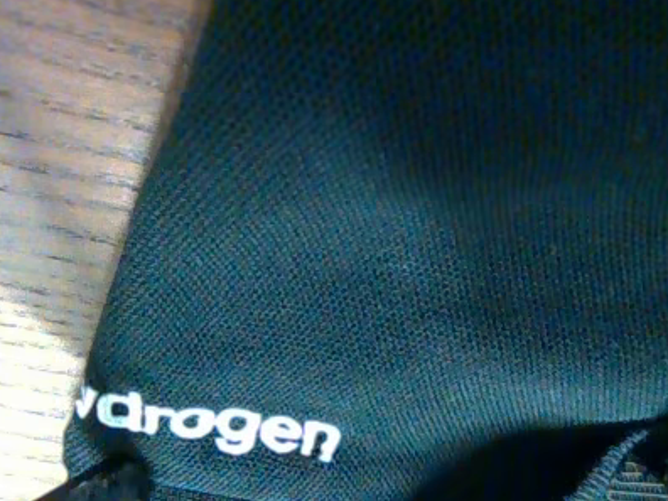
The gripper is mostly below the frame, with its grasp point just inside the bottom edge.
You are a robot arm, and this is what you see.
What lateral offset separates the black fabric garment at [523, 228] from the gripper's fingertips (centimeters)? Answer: 2.0 right
